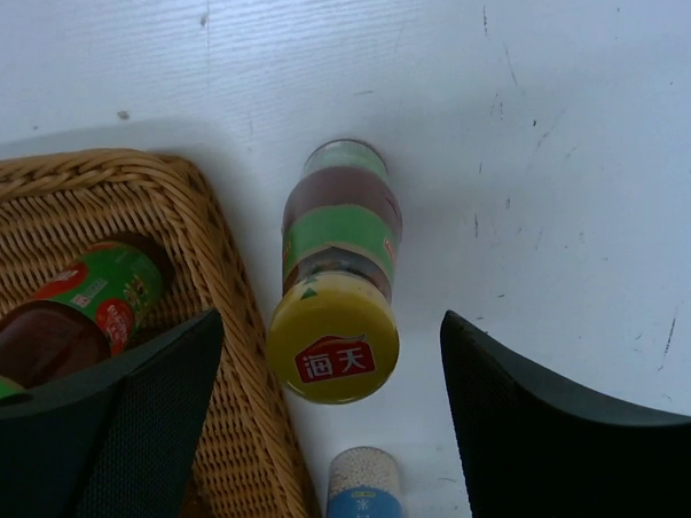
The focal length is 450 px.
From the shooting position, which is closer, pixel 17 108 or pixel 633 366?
pixel 17 108

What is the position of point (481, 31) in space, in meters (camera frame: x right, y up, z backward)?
(0.075, 0.126, -0.248)

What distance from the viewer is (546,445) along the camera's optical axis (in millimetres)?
69

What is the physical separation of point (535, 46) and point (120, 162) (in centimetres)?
23.0

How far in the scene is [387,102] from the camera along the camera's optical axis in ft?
0.864

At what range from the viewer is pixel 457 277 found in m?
0.307

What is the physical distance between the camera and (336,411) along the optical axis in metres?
0.354

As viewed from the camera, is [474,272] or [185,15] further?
[474,272]

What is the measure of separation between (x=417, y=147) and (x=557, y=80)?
8.7 cm

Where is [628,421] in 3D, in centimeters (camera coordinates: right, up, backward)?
(3.9, -2.2, -6.1)

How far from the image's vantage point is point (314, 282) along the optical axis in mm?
110

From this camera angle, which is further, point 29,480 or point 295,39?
point 295,39

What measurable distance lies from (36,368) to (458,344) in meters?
0.176

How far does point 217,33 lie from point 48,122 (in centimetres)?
11.7

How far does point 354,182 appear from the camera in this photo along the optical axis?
17.5 centimetres

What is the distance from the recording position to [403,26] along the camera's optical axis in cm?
24.8

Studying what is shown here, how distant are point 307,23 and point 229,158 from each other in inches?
3.52

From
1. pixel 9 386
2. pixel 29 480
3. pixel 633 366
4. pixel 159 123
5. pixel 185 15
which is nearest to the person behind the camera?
pixel 29 480

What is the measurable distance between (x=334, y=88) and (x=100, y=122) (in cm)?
14.2

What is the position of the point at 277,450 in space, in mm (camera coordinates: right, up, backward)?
(-44, -126, -290)

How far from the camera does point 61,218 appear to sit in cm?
28.5

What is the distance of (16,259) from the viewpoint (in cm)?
29.7

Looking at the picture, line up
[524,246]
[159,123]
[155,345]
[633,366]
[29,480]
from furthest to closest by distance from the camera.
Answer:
[633,366], [524,246], [159,123], [155,345], [29,480]
